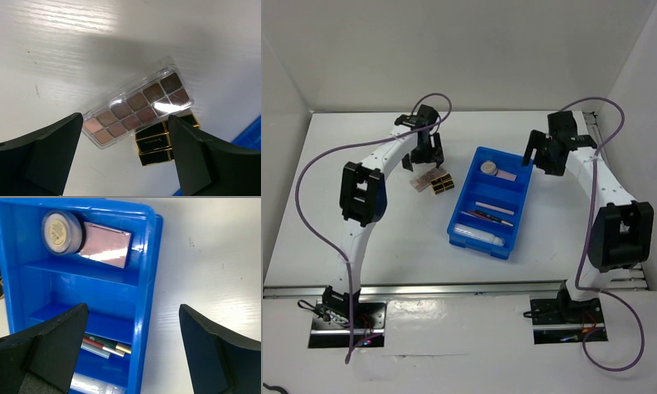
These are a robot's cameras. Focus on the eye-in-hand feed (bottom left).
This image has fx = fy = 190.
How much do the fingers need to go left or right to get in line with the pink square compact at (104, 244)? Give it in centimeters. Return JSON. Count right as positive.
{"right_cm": -4.5}

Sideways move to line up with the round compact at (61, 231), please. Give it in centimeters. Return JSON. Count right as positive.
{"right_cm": -10.3}

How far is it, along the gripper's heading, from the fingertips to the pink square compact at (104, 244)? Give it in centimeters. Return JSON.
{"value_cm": 13.3}

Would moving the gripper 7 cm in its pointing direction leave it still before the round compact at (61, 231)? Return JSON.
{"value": true}

